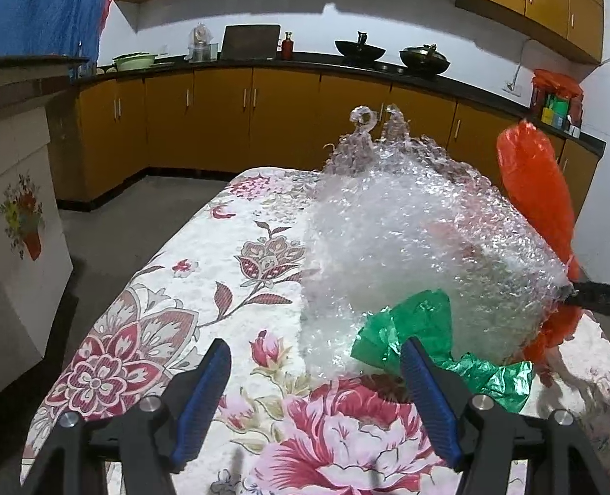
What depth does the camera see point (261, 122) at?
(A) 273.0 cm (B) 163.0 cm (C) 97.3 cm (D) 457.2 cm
(B) 163.0 cm
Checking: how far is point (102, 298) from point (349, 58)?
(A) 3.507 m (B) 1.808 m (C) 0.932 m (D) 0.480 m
(B) 1.808 m
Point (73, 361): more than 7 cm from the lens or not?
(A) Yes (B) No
(A) Yes
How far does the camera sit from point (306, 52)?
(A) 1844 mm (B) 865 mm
(A) 1844 mm
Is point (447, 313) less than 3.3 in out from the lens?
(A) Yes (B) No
(B) No
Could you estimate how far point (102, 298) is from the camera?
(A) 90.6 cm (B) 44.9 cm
(A) 90.6 cm
